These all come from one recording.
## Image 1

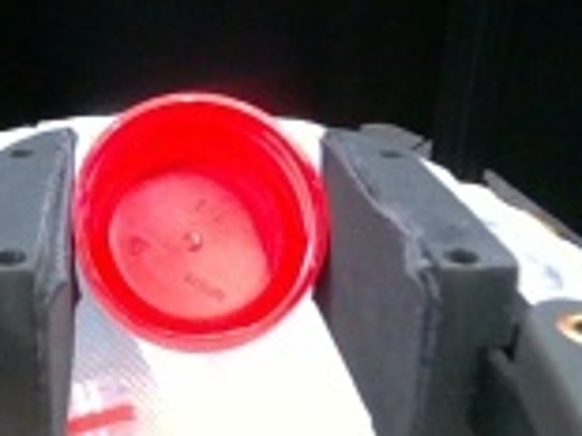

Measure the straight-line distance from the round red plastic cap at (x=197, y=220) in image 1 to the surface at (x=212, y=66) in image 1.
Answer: approx. 1396 mm
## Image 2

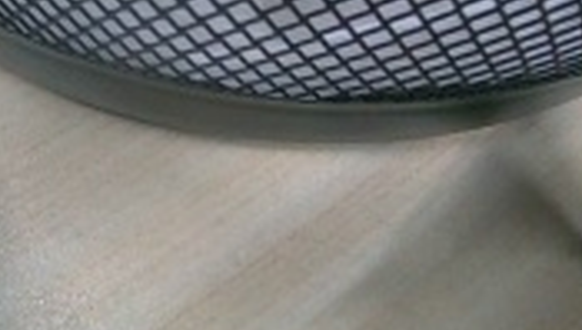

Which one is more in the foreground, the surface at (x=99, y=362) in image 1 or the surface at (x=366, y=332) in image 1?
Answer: the surface at (x=366, y=332) in image 1
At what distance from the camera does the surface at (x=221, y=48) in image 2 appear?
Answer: approx. 96 mm
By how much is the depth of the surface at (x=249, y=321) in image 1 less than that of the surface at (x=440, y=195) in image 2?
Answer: 43 mm
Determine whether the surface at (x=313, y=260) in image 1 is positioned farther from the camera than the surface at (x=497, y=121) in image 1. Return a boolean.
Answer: false
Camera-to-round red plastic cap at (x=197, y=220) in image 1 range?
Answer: approx. 119 mm
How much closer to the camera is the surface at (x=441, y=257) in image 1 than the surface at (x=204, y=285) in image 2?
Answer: 50 mm
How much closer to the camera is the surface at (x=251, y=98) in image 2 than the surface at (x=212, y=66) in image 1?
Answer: 1366 mm
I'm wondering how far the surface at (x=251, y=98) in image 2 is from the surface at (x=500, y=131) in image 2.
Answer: approx. 59 mm
